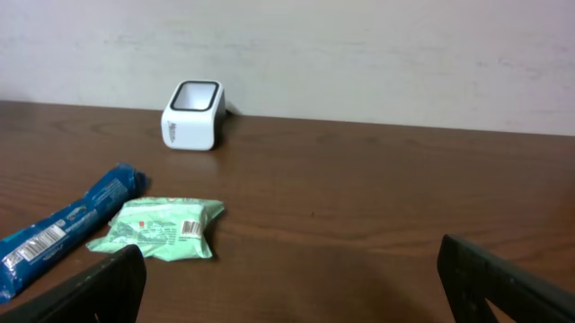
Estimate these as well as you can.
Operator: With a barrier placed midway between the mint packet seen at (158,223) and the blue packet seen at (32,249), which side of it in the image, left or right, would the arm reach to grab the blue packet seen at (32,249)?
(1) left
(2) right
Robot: (1)
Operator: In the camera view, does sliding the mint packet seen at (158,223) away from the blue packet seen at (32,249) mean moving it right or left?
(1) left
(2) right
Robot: (2)
